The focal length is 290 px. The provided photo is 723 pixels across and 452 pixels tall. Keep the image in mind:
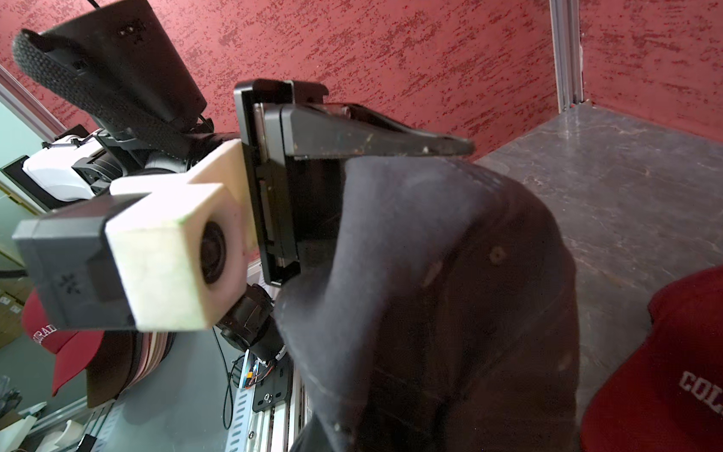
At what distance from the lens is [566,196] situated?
500 millimetres

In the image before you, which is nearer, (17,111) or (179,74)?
(179,74)

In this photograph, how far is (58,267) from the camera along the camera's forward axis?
0.067 m

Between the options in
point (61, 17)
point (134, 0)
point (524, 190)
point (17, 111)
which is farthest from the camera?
point (17, 111)

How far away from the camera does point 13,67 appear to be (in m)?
0.511

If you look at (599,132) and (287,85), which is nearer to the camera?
(287,85)

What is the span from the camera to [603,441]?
0.278m

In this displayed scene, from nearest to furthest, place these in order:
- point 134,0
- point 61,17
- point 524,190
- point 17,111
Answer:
point 524,190
point 134,0
point 61,17
point 17,111

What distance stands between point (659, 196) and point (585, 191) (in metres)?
0.083

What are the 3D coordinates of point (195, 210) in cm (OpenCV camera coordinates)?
(-4.3, -0.4, 7.2)

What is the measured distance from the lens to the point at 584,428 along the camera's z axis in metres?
0.294

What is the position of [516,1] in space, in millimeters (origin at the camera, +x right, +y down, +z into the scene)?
(309, -420, 583)

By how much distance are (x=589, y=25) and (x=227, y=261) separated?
782 mm

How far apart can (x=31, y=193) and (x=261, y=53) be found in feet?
1.367

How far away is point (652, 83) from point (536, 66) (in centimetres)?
20.6

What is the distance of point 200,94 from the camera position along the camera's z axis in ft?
0.558

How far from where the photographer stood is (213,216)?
0.080 metres

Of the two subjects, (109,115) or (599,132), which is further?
(599,132)

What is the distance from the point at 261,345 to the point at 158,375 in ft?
1.153

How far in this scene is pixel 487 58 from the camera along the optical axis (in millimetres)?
632

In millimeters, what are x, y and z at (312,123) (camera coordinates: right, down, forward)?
(-21, -40, 120)

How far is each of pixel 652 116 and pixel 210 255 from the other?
76.3 centimetres

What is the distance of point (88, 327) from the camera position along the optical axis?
0.240ft
